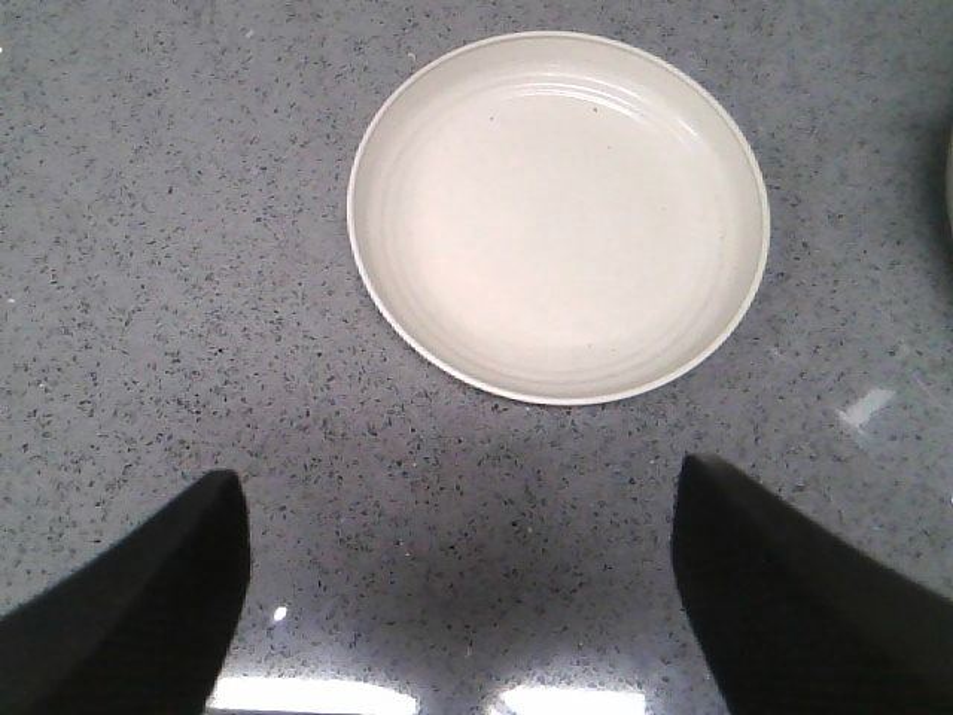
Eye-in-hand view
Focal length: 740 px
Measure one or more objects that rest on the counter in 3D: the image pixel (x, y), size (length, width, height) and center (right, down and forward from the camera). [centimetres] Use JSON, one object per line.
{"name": "white plate", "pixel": [544, 218], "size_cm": [18.9, 18.9, 2.6], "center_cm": [3.7, -6.9, 35.9]}

